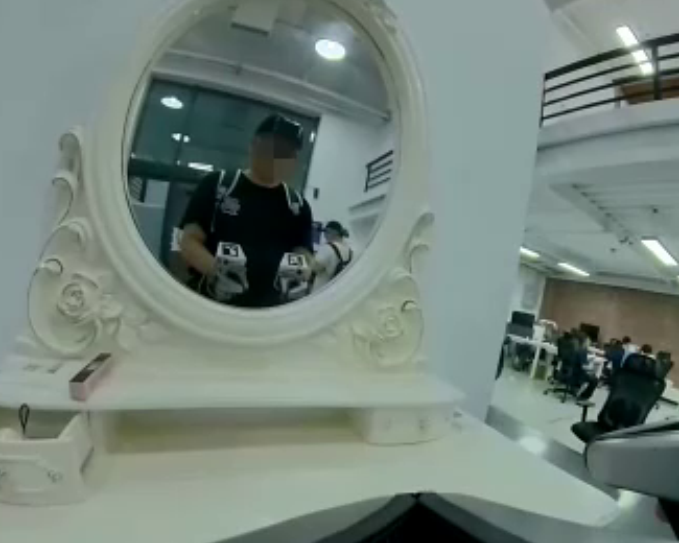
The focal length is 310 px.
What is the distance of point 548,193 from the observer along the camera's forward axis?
3206 mm

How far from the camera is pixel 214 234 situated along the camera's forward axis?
511 millimetres

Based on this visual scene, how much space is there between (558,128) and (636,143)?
0.790 metres

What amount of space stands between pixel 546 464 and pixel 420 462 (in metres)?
0.242

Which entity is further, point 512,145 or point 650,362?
point 650,362

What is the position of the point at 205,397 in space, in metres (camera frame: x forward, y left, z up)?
(0.379, 0.176, -0.153)

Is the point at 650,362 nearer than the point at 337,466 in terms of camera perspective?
No

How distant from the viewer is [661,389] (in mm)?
1647

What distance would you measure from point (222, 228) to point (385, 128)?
1.138 ft

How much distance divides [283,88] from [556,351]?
4757 mm

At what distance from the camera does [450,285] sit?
0.650 metres

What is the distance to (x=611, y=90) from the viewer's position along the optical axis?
2213 millimetres

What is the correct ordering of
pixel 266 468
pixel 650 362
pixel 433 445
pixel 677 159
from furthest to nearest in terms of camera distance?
pixel 650 362 > pixel 677 159 > pixel 433 445 > pixel 266 468

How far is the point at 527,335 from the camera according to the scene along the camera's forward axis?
384.7cm

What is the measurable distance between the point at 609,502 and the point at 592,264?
15.222 ft

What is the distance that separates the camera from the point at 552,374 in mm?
3735

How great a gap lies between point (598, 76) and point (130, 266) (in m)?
3.730

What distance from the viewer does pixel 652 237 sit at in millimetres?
2871

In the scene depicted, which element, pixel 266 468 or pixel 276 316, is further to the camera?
pixel 276 316

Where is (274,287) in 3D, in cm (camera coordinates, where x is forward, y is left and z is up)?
(53.7, 10.8, -2.4)

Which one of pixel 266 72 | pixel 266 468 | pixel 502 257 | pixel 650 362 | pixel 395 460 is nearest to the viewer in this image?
pixel 266 468

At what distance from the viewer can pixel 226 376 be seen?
0.463m

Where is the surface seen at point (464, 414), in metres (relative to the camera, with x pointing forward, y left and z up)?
(0.617, -0.277, -0.318)
